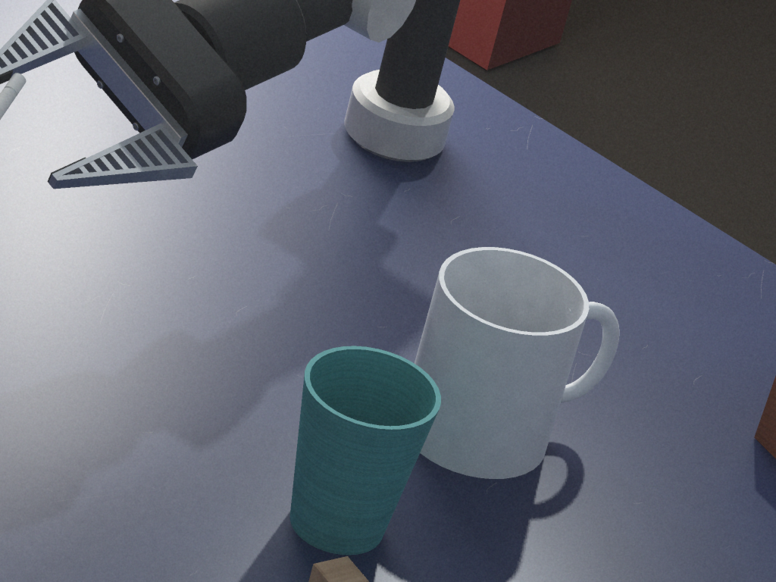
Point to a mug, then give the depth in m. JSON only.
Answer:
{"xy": [503, 365], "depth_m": 1.791}

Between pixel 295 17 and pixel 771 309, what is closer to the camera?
pixel 295 17

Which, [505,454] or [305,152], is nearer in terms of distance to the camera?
[505,454]

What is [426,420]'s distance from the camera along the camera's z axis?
170.0 centimetres

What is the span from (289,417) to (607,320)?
0.195 meters

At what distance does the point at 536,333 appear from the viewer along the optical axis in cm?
178.4

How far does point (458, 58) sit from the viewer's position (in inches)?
141.18

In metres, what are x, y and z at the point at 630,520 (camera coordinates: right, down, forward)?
(0.140, 0.133, 1.831)

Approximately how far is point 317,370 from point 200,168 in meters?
0.355

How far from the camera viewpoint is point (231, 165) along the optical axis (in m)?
2.065

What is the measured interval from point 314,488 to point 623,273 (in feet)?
1.331

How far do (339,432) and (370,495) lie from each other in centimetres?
4.7

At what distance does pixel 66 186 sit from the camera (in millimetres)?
1742

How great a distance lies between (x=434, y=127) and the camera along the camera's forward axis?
2.107 meters

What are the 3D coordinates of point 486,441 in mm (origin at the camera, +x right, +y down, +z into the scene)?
(57, 87, 1820)

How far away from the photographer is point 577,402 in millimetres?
1922

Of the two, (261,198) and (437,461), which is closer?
(437,461)

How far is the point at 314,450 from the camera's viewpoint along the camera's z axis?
1711 mm
